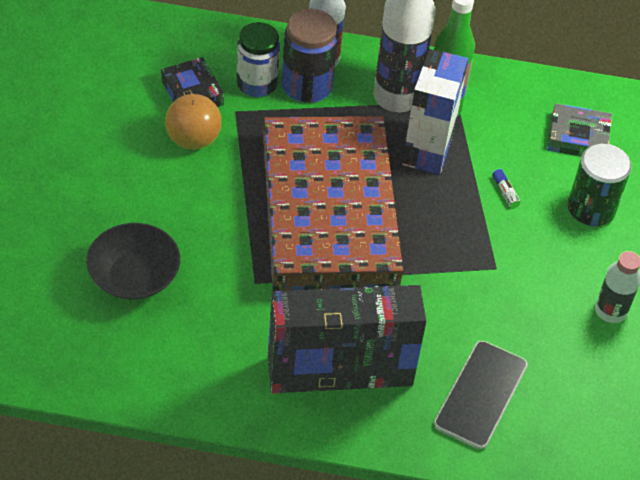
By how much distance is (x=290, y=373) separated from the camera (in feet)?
6.490

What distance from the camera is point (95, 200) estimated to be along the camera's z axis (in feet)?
7.212

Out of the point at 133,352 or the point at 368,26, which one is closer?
the point at 133,352

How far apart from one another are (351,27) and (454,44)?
62.80 inches

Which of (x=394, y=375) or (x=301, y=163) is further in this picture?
(x=301, y=163)

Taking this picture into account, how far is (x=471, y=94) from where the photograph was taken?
2377mm

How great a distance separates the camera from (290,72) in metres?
2.300

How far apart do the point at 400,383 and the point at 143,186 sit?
0.500 m

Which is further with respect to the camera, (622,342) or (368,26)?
(368,26)

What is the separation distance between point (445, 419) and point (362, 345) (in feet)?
0.531

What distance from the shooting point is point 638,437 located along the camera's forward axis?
2.008m

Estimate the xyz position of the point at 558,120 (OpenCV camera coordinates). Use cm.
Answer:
(36.9, -18.5, 231.5)

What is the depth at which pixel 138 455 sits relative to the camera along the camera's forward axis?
3004 mm

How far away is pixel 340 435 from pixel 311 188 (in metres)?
0.387

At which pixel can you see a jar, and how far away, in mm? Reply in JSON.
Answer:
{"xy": [309, 55], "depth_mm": 2254}

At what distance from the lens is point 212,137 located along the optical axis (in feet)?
7.339

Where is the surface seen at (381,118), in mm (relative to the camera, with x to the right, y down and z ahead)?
(93, -184, 2265)

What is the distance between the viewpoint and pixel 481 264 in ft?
7.117

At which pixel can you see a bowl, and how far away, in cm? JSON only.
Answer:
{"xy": [133, 260], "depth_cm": 213.1}
